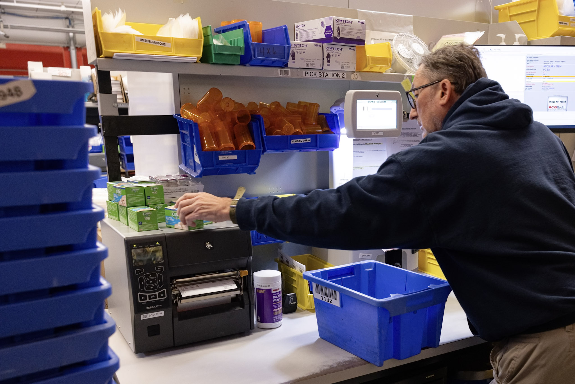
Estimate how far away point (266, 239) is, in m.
2.12
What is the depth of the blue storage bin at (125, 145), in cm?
491.0
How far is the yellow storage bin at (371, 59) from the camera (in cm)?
218.2
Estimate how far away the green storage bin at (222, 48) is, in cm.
183.9
